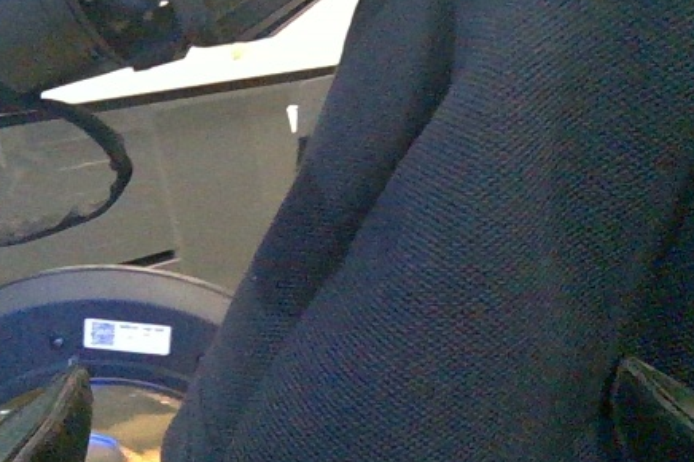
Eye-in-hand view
Check the distance from my fingertips to the clothes at pixel (x=473, y=324). Round it.
3 cm in a straight line.
